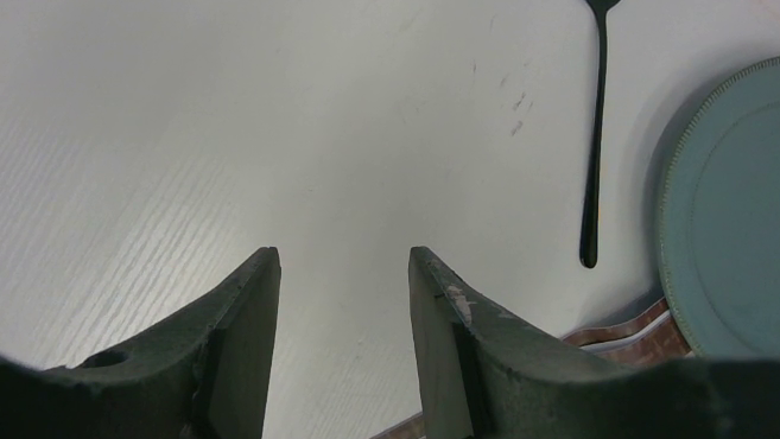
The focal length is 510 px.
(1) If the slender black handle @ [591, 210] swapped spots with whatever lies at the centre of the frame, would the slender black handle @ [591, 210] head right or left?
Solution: left
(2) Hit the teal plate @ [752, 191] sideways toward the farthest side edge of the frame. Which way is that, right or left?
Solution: left
